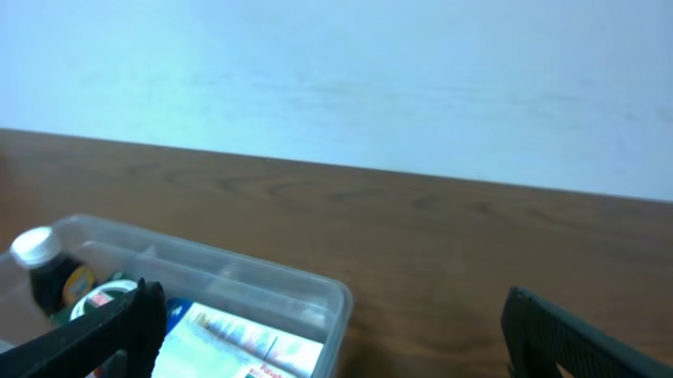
**Compute the lateral displacement of the container at (290, 299) from the center of the fingertips.**
3.8 cm to the left

**Are my fingertips within 60 cm of the bottle at (61, 277)?**
yes

**In this picture, how far from the camera is the container at (290, 299)?**
29.8 cm

